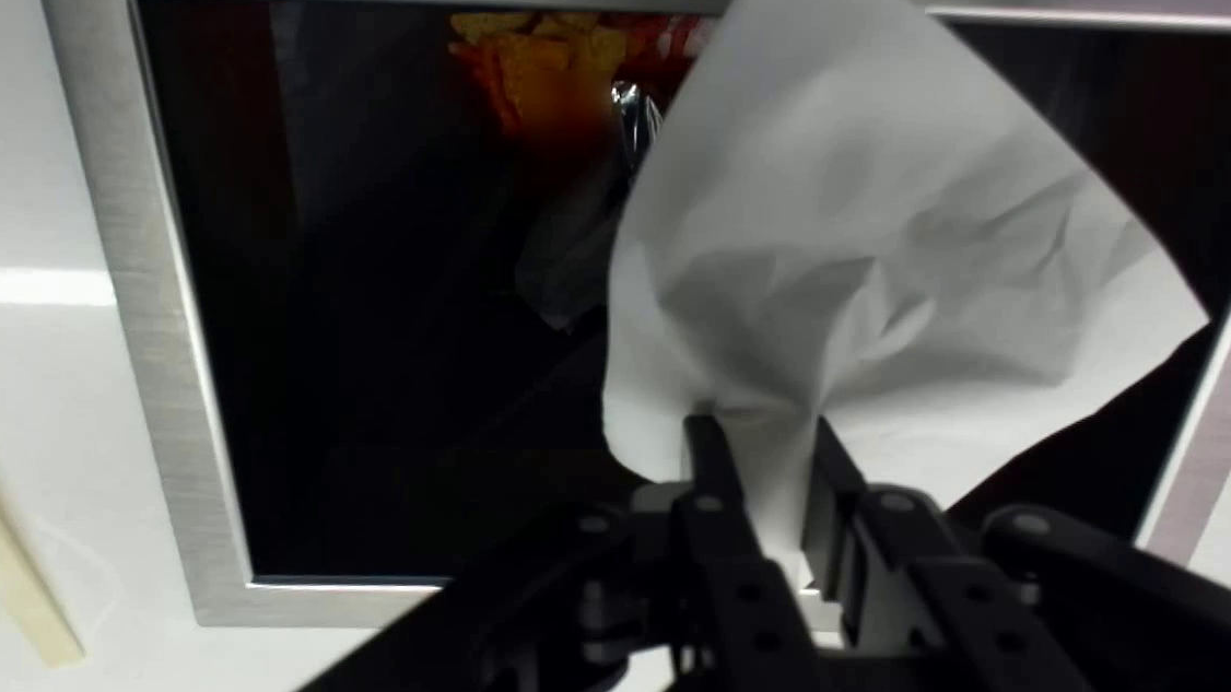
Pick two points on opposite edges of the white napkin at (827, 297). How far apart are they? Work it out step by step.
True span: about 10.5 cm
Edge pixels: (642, 475), (1027, 105)
Span in pixels = sqrt((1027 - 642)^2 + (475 - 105)^2) = 534 px
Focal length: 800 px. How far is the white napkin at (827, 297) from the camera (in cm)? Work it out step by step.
Depth = focal length * true span / span in pixels = 800 * 10.5 / 534 = 15.7 cm
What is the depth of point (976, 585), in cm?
10.0
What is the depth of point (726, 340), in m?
0.162
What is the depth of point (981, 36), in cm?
17.6
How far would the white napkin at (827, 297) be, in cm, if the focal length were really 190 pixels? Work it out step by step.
Depth = focal length * true span / span in pixels = 190 * 10.5 / 534 = 3.7 cm
